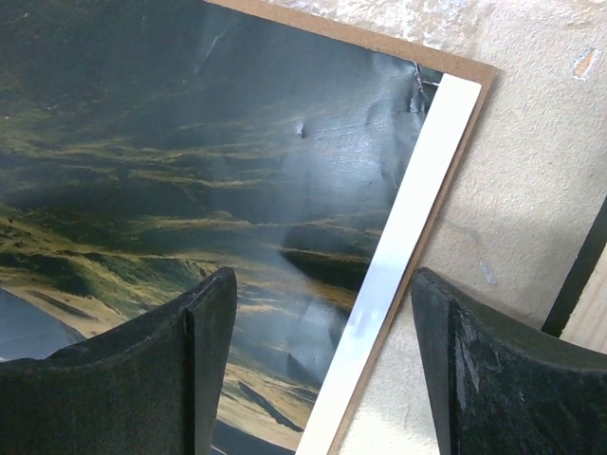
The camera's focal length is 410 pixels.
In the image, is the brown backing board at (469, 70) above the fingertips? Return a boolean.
True.

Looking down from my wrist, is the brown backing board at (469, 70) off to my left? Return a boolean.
False

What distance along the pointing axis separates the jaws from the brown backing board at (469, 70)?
4.6 cm.

